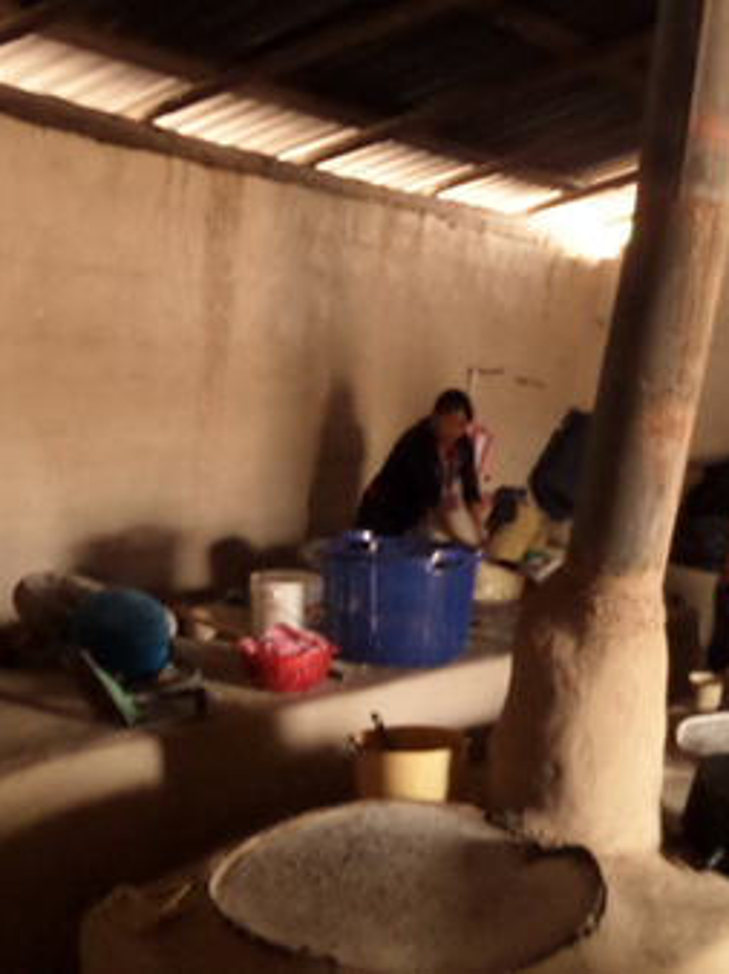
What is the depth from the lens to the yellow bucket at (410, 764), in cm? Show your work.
Edge pixels: (354, 763), (465, 763)
Real size across the view ≈ 25.9 cm
Size in pixels = 465 − 354 = 111 px
Focal length ≈ 1040 px
Depth = focal length × real size / size in pixels = 1040 × 25.9 / 111 = 242.7 cm
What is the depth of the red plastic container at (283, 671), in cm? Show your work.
Edge pixels: (246, 667), (332, 660)
Real size across the view ≈ 25.1 cm
Size in pixels = √((332 − 246)² + (667 − 660)²) = 86 px
Depth = focal length × real size / size in pixels = 1040 × 25.1 / 86 = 303.5 cm
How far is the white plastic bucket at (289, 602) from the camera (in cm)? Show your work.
Edge pixels: (249, 601), (320, 601)
Real size across the view ≈ 22.9 cm
Size in pixels = 320 − 249 = 71 px
Depth = focal length × real size / size in pixels = 1040 × 22.9 / 71 = 335.4 cm
